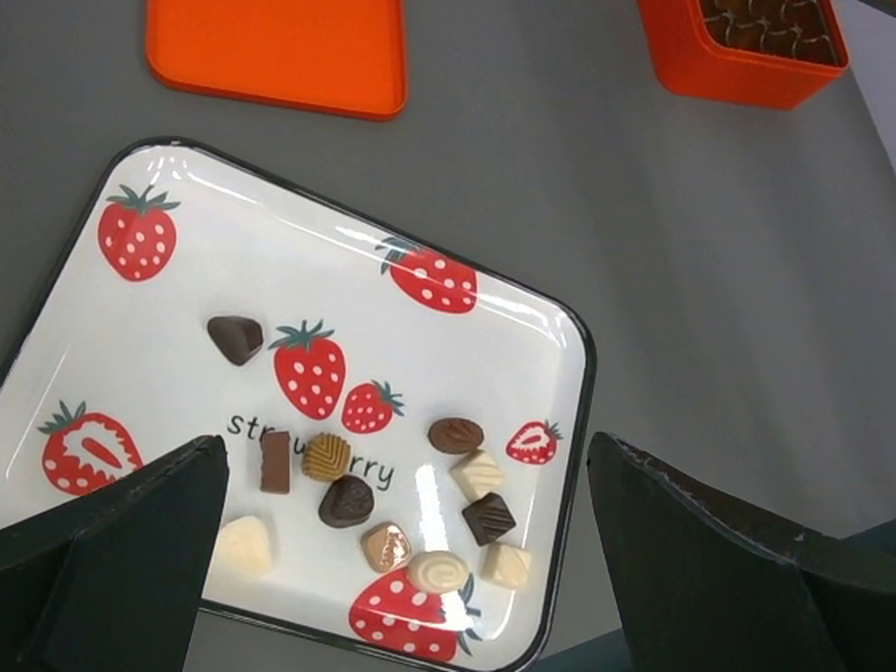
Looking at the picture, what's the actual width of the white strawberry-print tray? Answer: 35.2 cm
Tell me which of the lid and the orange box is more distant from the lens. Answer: the orange box
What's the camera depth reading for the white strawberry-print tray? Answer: 45.8 cm
